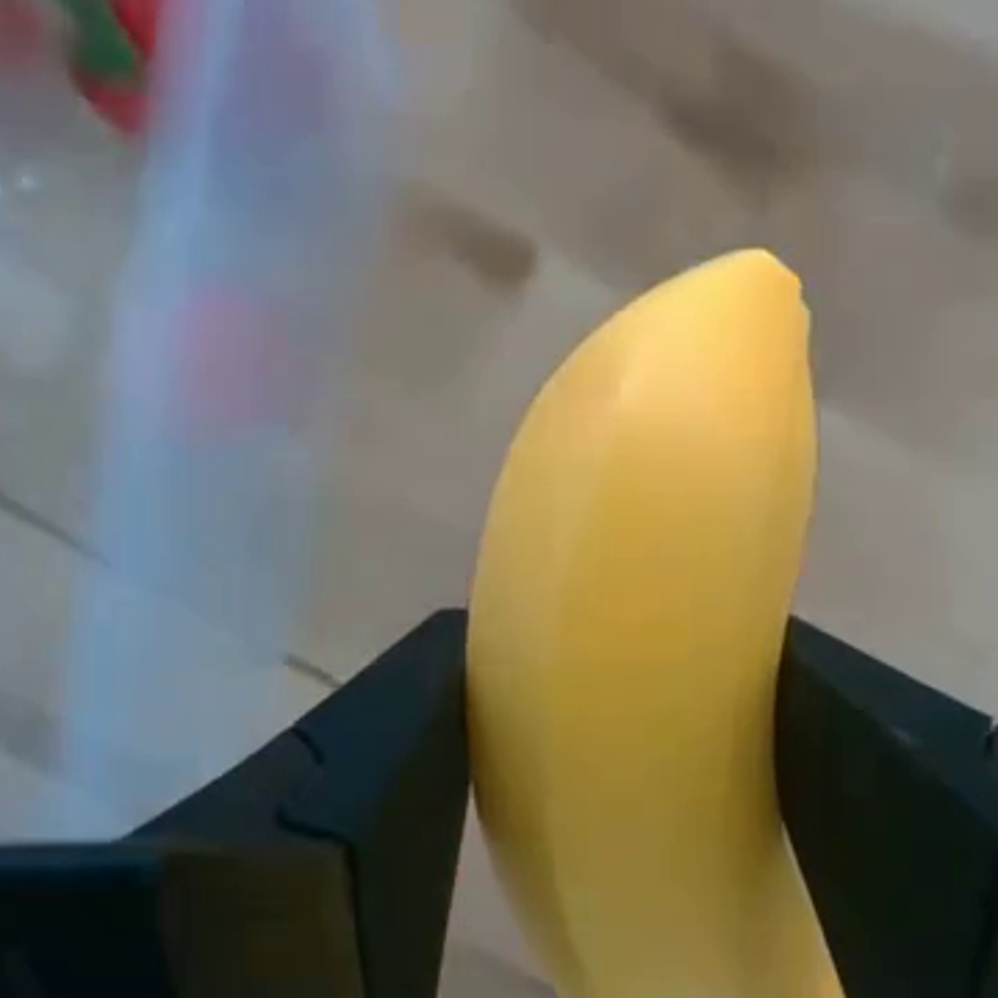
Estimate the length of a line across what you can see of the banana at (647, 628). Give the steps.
Physical size ≈ 3.2 cm
Opposite edges: (468, 636), (781, 623)
Apparent size = sqrt((781 - 468)^2 + (636 - 623)^2) = 313 px
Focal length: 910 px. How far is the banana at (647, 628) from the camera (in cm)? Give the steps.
Distance = focal length * physical size / apparent size = 910 * 3.2 / 313 = 9.3 cm
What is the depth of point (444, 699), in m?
0.082
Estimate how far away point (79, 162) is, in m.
0.159
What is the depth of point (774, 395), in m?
0.093
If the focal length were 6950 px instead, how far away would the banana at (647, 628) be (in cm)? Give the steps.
Distance = focal length * physical size / apparent size = 6950 * 3.2 / 313 = 71.1 cm
